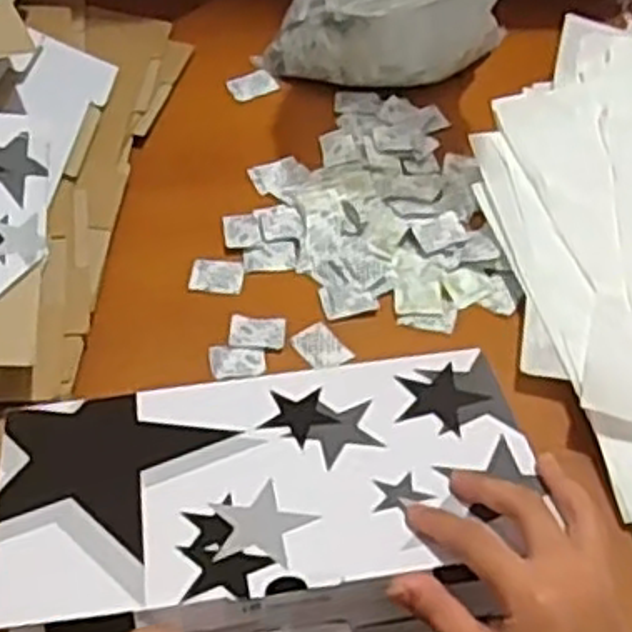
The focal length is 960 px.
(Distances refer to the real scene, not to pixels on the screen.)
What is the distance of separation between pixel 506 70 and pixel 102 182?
37.1cm

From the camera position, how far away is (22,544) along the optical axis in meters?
0.470

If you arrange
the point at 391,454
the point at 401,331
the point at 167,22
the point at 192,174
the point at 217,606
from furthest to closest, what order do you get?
the point at 167,22
the point at 192,174
the point at 401,331
the point at 391,454
the point at 217,606

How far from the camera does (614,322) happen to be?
2.251 ft

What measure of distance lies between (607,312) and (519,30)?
335 millimetres

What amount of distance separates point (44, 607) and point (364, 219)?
0.396 meters

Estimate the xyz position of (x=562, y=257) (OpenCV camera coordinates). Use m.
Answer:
(0.179, -0.043, 0.715)

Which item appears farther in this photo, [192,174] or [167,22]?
[167,22]

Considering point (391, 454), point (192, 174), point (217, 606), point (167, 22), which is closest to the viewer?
point (217, 606)

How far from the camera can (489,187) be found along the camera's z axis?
74.3 cm

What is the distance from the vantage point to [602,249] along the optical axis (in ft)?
2.374

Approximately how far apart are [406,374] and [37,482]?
0.214 meters

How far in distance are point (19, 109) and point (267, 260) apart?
0.778 ft

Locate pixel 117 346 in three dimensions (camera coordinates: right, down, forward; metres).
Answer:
(-0.143, 0.022, 0.684)

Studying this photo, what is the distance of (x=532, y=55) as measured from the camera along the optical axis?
0.857 m

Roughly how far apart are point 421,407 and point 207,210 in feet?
0.963

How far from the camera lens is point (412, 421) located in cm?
53.6

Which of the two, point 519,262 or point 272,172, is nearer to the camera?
point 519,262

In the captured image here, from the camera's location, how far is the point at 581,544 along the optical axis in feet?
1.489

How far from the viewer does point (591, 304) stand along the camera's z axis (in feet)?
2.273

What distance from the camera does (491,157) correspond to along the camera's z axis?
2.473 ft

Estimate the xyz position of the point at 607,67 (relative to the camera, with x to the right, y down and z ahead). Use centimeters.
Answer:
(24.0, -20.6, 80.1)

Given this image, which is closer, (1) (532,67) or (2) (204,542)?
(2) (204,542)
